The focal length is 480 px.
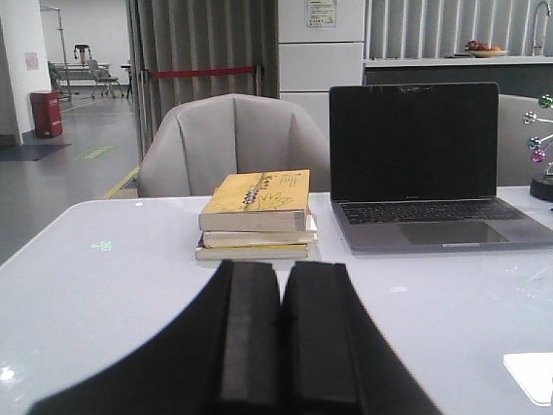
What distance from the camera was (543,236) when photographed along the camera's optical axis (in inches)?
26.87

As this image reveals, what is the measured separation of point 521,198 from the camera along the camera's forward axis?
0.878 metres

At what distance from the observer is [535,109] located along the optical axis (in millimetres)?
1043

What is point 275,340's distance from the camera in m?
0.091

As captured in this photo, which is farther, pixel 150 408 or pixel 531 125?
pixel 531 125

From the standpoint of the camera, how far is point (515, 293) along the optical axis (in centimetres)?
55.1

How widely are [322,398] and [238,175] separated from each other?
2.517 feet

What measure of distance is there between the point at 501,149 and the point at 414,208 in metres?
0.449

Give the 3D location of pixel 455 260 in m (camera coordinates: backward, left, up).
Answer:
(-0.635, -0.237, -0.071)

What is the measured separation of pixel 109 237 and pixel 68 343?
11.04 inches

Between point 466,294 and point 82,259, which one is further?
point 82,259

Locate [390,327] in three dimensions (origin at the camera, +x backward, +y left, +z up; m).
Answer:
(-0.493, -0.116, -0.122)

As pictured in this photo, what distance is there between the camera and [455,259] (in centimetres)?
63.8

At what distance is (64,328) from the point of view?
0.512 metres

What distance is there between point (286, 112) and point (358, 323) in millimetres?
1120

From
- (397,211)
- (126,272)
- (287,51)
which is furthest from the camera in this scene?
(287,51)

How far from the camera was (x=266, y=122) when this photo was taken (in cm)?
118.6

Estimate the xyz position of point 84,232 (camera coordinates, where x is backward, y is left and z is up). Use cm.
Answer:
(-76.6, 30.4, -4.0)

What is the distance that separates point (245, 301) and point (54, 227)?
30.47 inches

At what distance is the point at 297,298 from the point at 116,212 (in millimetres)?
813

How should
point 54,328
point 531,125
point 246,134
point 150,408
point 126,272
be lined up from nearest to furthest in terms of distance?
point 150,408, point 54,328, point 126,272, point 531,125, point 246,134

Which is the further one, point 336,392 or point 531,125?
point 531,125

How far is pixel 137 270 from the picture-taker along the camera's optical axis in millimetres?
634
